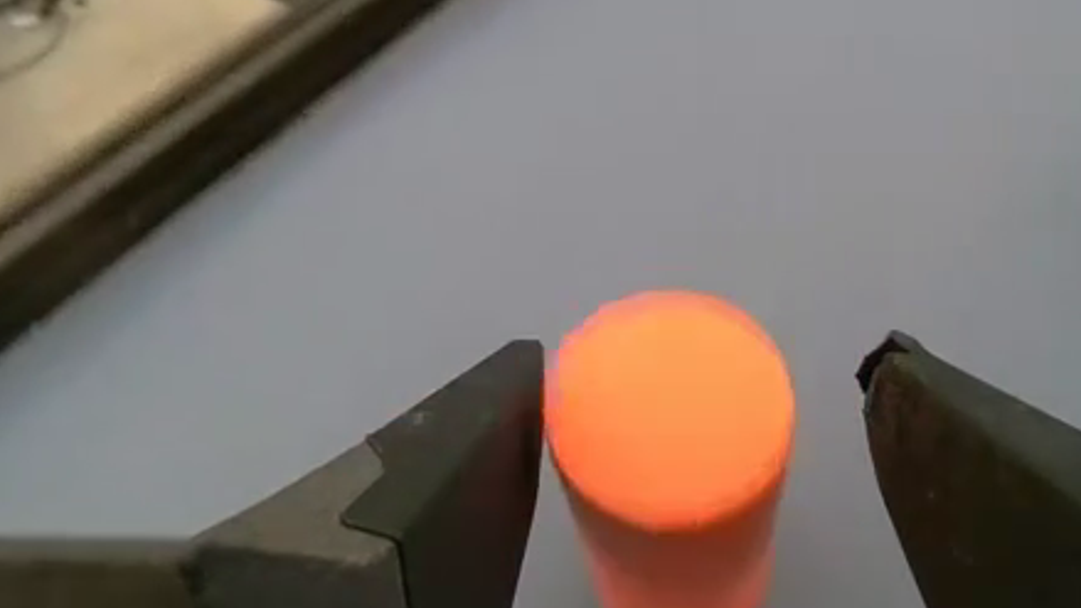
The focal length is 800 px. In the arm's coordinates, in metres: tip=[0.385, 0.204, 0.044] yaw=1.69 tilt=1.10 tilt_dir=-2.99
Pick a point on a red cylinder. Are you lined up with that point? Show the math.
Red cylinder: at (671, 427)
Where the gripper would land, going straight down: (698, 388)
Offset right in the image ≈ -0.003 m
Offset up in the image ≈ -0.012 m
Image right, in the arm's axes = (cos(yaw), sin(yaw)) = (cos(1.69), sin(1.69)) = (-0.119, 0.993)
Image up, in the arm's axes = (-sin(yaw), cos(yaw)) = (-0.993, -0.119)
Move = offset right × image right + offset up × image up = -0.003 × (-0.119, 0.993) + (-0.012) × (-0.993, -0.119) = (0.012, -0.002) m
Goal = tip + move = (0.385, 0.204) + (0.012, -0.002) = (0.397, 0.202) m
Length of the move = √(0.012² + (-0.002)²) = 0.012 m
Lined up (within 0.02 m)? 0.012 < 0.02, so yes
